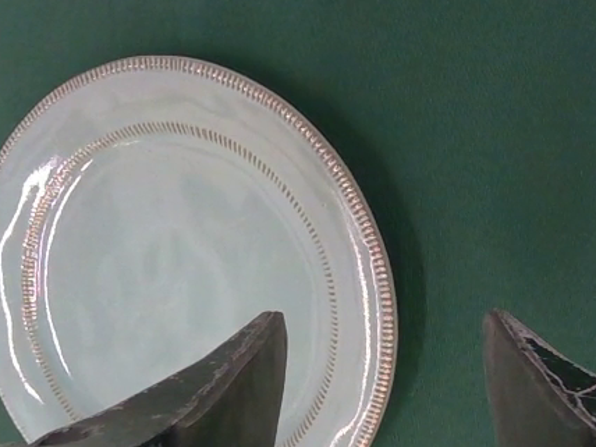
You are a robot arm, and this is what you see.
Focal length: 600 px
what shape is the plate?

Round, with a beaded rim

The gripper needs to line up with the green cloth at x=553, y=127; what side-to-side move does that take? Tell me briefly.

6.4 centimeters to the right, approximately.

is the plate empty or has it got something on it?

Empty

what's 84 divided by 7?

84 divided by 7 is 12.

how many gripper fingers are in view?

There are two gripper fingers in view.

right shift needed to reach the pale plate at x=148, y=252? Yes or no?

no

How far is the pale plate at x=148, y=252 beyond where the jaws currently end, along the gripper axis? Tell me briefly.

Approximately 9.7 centimeters.

